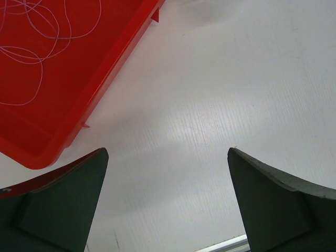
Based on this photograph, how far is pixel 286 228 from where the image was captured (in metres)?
0.074

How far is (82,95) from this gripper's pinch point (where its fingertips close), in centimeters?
11.7

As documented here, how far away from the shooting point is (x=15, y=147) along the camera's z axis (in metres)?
0.208

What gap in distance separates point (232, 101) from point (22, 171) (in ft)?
1.022

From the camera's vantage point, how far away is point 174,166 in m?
0.293

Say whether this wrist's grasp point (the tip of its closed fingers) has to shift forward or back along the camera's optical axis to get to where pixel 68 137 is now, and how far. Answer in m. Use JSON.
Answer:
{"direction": "forward", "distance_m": 0.064}

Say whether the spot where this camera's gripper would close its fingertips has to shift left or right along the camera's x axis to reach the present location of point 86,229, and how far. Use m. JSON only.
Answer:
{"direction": "left", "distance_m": 0.040}

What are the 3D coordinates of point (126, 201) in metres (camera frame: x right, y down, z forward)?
(-0.049, 0.099, 0.291)

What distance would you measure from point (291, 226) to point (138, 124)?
240 mm

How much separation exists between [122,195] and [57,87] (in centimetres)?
17.5

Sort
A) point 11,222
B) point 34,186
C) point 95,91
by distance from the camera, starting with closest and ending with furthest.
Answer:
point 11,222 → point 34,186 → point 95,91

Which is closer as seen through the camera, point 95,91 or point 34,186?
point 34,186

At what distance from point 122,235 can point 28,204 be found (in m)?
0.254

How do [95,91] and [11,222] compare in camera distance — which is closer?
[11,222]

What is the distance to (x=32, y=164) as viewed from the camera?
20.9cm

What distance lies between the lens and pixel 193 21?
29.8 centimetres

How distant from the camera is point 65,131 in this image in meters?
0.211

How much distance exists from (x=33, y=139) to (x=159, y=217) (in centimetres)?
19.5

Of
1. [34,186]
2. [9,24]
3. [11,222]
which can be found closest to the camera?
[11,222]

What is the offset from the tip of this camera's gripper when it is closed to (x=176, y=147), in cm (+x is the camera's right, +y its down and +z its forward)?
(2.3, 0.6, 14.4)

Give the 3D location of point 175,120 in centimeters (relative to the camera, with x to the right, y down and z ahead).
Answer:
(2.0, -1.6, 29.4)

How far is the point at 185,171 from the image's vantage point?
0.293 m

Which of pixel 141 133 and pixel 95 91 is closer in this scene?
pixel 95 91

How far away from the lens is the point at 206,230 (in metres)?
0.294

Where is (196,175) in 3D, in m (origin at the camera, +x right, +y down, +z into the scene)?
(0.049, 0.064, 0.293)

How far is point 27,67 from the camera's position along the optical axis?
28.3 centimetres
